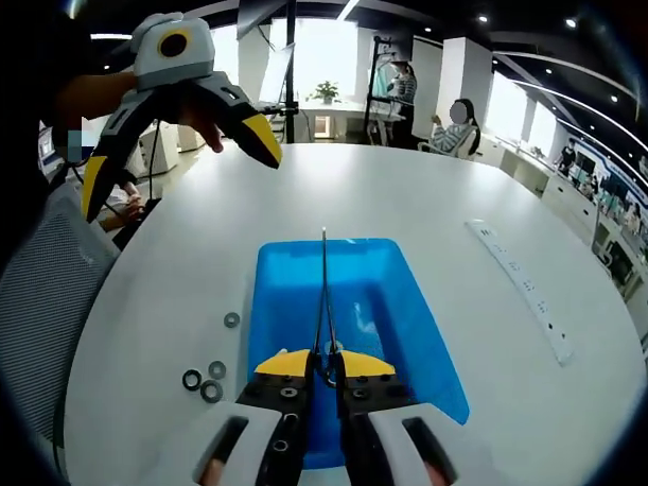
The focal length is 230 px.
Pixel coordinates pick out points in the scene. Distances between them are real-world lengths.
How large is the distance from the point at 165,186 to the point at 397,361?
2.901m

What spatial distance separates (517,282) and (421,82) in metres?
4.275

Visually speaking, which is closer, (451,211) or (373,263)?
(373,263)

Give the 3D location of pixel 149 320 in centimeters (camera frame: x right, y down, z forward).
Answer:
(-18.0, 7.8, 16.7)

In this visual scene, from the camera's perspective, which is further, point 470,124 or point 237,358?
point 470,124

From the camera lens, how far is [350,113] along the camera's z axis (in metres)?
1.839

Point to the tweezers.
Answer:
(326,277)

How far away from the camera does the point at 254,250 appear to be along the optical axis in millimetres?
260

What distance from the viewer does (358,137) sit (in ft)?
8.247

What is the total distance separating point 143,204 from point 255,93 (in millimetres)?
3619

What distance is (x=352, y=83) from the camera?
3058 millimetres

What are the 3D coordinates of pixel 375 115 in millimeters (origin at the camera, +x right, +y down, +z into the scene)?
(474, -1187, 1795)

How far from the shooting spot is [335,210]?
33.8cm

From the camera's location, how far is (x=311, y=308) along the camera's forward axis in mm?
199

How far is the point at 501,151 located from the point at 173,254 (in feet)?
10.564

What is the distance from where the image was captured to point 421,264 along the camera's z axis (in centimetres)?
25.2

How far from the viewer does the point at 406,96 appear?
173.4cm

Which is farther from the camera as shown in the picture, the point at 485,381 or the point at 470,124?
the point at 470,124
